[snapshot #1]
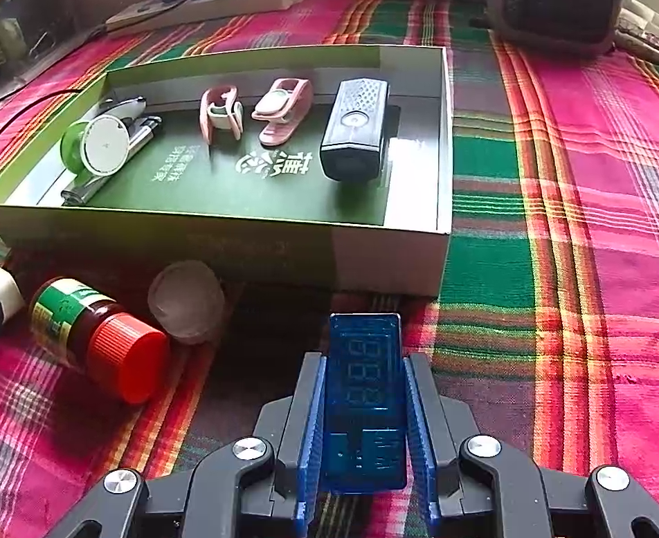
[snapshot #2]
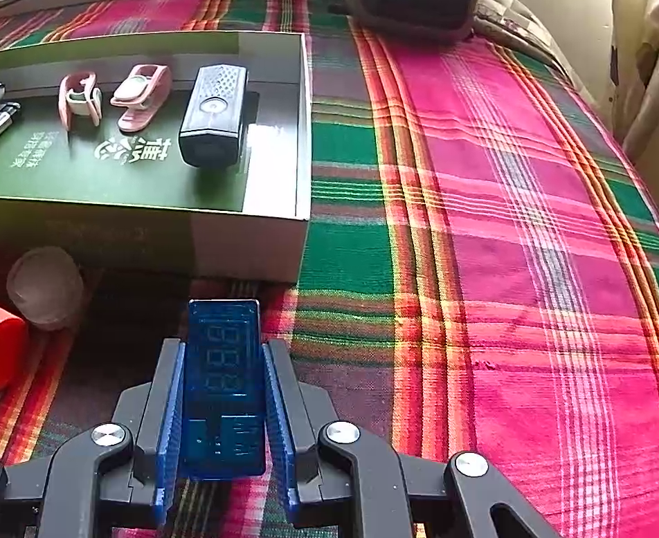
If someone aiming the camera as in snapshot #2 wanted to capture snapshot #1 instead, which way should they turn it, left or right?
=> Left.
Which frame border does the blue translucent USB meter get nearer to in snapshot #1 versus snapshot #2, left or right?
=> Right.
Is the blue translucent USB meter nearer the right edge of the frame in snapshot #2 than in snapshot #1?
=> No.
